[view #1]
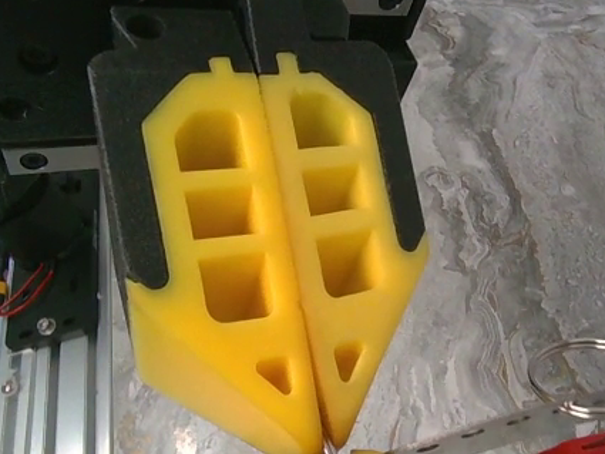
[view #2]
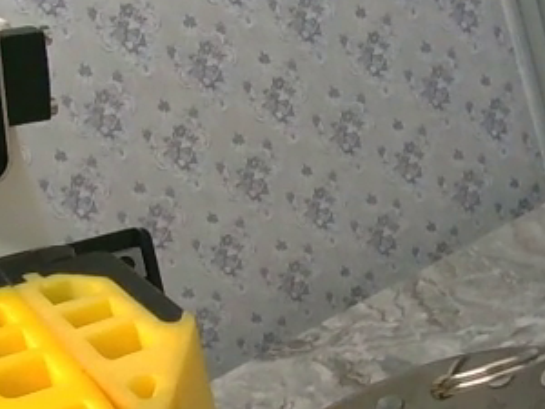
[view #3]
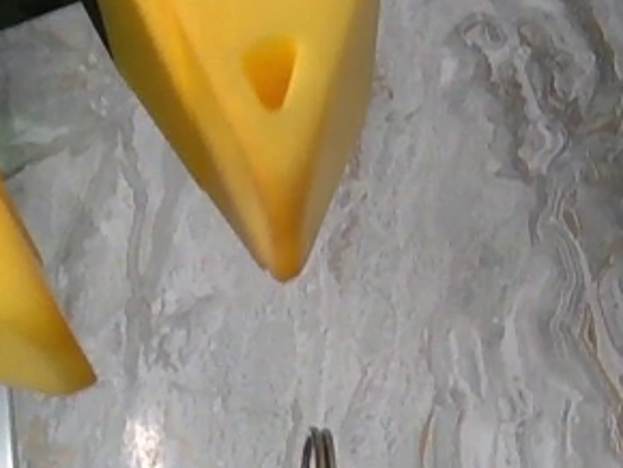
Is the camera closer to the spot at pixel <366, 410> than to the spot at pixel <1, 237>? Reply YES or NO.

NO

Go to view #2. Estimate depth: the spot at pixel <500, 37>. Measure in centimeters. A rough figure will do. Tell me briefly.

84 cm.

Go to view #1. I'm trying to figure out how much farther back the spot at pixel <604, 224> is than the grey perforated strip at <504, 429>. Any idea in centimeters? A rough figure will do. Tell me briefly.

7 cm more distance.

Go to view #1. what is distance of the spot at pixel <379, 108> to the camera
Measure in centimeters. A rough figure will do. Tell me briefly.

Around 10 cm.

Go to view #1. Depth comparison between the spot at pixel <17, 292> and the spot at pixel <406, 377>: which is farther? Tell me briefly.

It would be the spot at pixel <17, 292>.

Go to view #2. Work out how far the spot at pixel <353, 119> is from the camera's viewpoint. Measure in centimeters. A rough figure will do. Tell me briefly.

Roughly 80 cm from the viewpoint.

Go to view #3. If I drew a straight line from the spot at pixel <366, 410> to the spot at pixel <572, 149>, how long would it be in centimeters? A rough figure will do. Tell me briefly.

Roughly 15 cm.

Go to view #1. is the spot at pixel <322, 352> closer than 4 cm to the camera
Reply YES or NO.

NO

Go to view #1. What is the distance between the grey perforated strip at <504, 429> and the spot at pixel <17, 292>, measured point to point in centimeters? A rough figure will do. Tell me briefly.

They're about 38 cm apart.

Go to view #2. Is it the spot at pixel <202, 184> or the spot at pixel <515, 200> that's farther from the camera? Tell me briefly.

The farther one is the spot at pixel <515, 200>.

